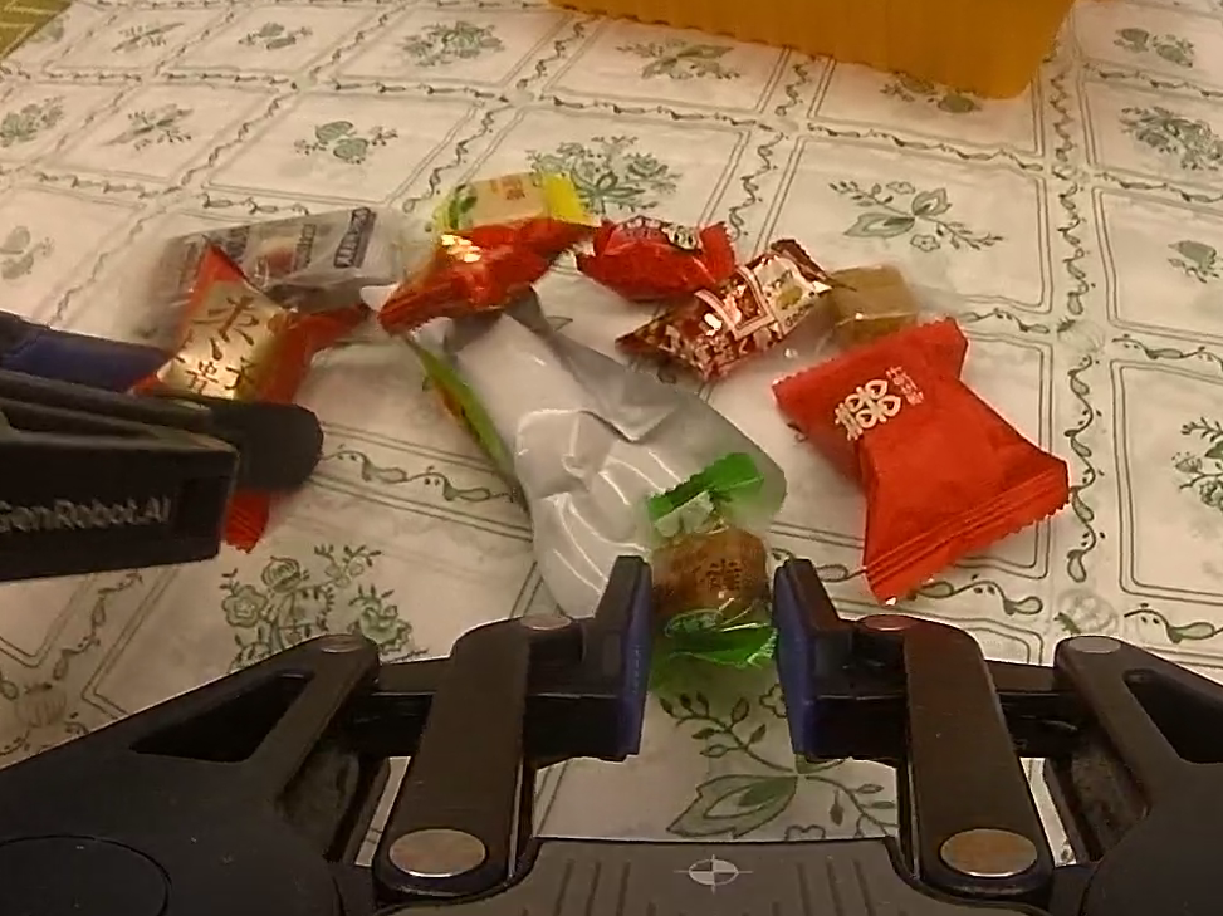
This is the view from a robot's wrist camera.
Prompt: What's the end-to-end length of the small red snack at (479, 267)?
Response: 0.042 m.

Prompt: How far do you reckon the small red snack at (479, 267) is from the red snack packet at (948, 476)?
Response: 0.106 m.

